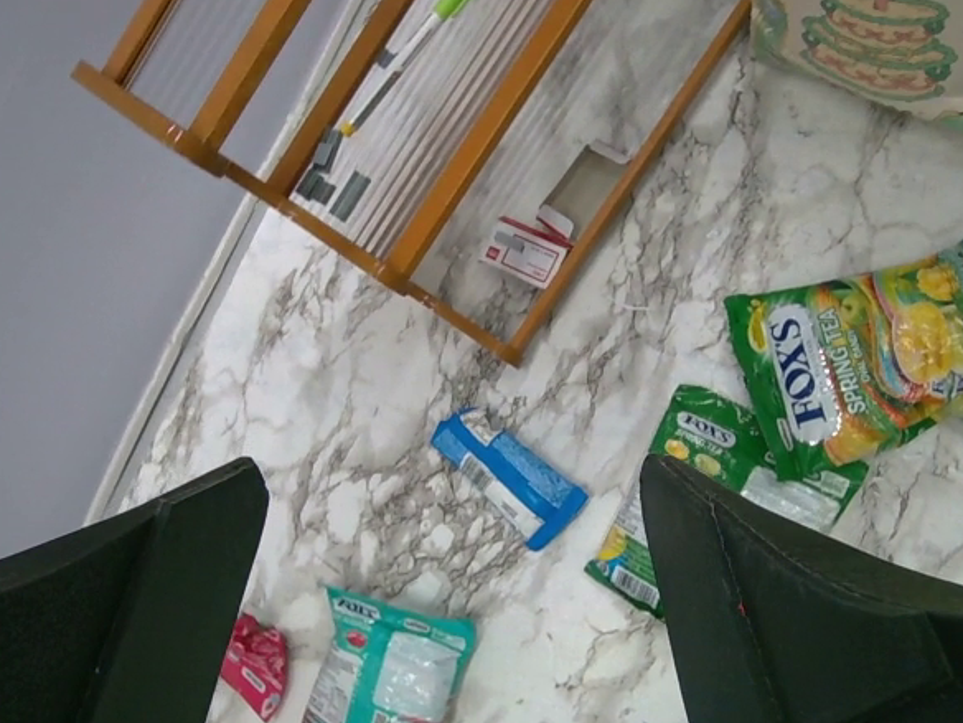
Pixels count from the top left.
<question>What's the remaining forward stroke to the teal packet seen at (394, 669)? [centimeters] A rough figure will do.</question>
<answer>7</answer>
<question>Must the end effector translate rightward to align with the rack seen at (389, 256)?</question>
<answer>no</answer>
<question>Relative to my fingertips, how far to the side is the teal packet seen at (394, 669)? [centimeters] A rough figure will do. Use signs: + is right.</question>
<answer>-6</answer>
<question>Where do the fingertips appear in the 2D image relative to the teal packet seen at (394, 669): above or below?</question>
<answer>above</answer>
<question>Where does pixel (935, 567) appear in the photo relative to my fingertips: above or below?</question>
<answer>below</answer>
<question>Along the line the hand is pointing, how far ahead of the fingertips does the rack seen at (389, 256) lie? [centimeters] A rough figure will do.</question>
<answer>25</answer>
